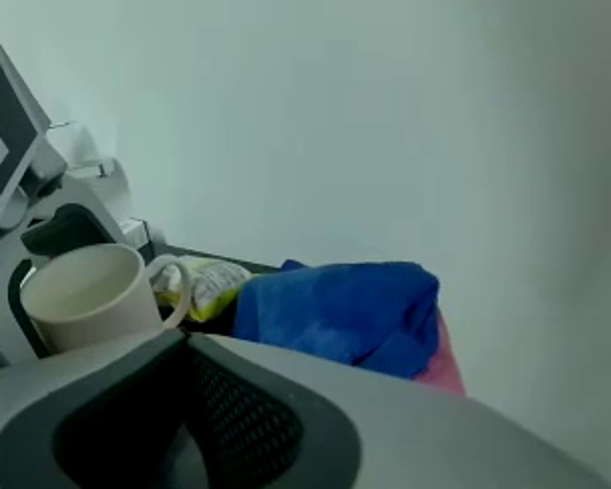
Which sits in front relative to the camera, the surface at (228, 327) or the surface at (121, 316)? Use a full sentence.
For the surface at (228, 327) versus the surface at (121, 316), closer to the camera is the surface at (121, 316).
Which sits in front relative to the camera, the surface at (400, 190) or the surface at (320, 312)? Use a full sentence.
For the surface at (400, 190) versus the surface at (320, 312), closer to the camera is the surface at (320, 312).
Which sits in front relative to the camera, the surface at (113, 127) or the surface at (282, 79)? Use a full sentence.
For the surface at (113, 127) versus the surface at (282, 79), closer to the camera is the surface at (282, 79).
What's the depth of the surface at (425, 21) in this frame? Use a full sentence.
The range from the camera to the surface at (425, 21) is 20.8cm.
